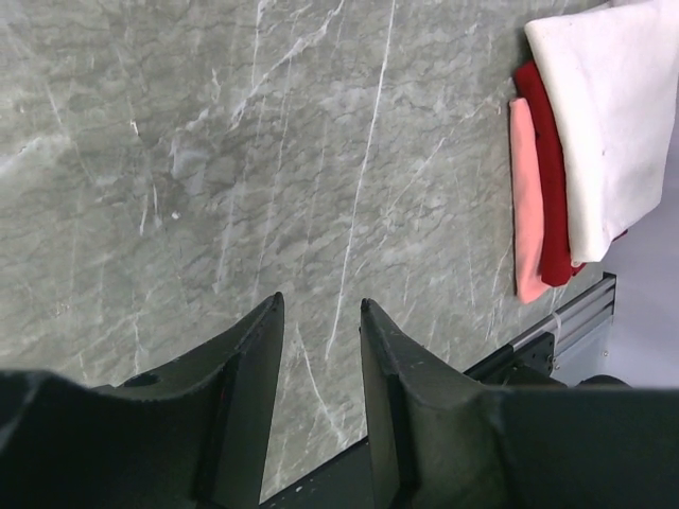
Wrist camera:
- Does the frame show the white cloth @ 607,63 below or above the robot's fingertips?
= above
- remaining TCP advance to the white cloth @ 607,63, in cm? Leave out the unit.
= 33.2
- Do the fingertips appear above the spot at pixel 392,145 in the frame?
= no
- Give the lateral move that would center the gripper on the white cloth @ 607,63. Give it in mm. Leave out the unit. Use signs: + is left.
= -270
